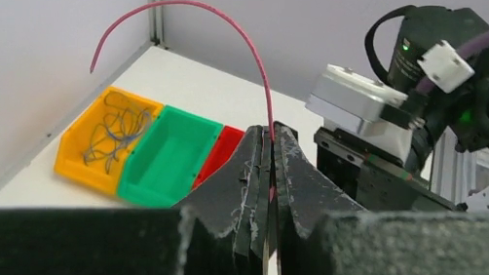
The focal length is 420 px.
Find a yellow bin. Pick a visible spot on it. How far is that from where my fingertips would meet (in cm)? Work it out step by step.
Where the fingertips would meet: pixel (273, 135), depth ≈ 14.9 cm
Yellow bin: pixel (100, 137), depth ≈ 78.6 cm
Forward = object depth - fingertip depth = 78.6 - 14.9 = 63.7 cm
Right of the fingertips ≈ -32.9 cm
Down from the fingertips ≈ 8.4 cm
Total distance = sqrt(forward^2 + right^2 + down^2) = sqrt(63.7^2 + (-32.9)^2 + 8.4^2) = 72.2 cm
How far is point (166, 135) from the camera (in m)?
0.815
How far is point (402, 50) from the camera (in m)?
0.293
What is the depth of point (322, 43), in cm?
91.2
